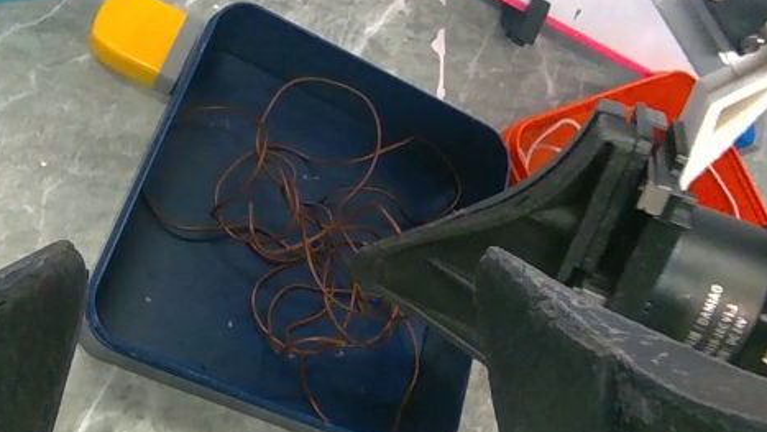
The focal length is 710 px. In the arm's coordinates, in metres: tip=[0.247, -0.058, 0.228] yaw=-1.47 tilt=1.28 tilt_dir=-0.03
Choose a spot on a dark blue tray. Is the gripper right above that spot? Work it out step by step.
Dark blue tray: pixel (171, 324)
Going straight down, the gripper lands at: (133, 347)
Offset right in the picture: about 0.026 m
Offset up in the picture: about 0.019 m
Picture right, in the arm's axes = (cos(yaw), sin(yaw)) = (cos(-1.47), sin(-1.47)) = (0.101, -0.995)
Picture up, in the arm's axes = (-sin(yaw), cos(yaw)) = (0.995, 0.101)
Move = offset right * picture right + offset up * picture up = 0.026 * (0.101, -0.995) + 0.019 * (0.995, 0.101) = (0.022, -0.024) m
Goal = tip + move = (0.247, -0.058) + (0.022, -0.024) = (0.269, -0.082) m
Length of the move = sqrt(0.022^2 + (-0.024)^2) = 0.033 m
Lined up (within 0.02 m)? 0.033 >= 0.02, so no
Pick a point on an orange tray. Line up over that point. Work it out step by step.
Orange tray: pixel (726, 184)
Going straight down, the gripper lands at: (133, 347)
Offset right in the picture: about 0.391 m
Offset up in the picture: about 0.132 m
Picture right, in the arm's axes = (cos(yaw), sin(yaw)) = (cos(-1.47), sin(-1.47)) = (0.101, -0.995)
Picture up, in the arm's axes = (-sin(yaw), cos(yaw)) = (0.995, 0.101)
Move = offset right * picture right + offset up * picture up = 0.391 * (0.101, -0.995) + 0.132 * (0.995, 0.101) = (0.171, -0.376) m
Goal = tip + move = (0.247, -0.058) + (0.171, -0.376) = (0.418, -0.434) m
Length of the move = sqrt(0.171^2 + (-0.376)^2) = 0.413 m
Already lined up (within 0.02 m)? 0.413 >= 0.02, so no
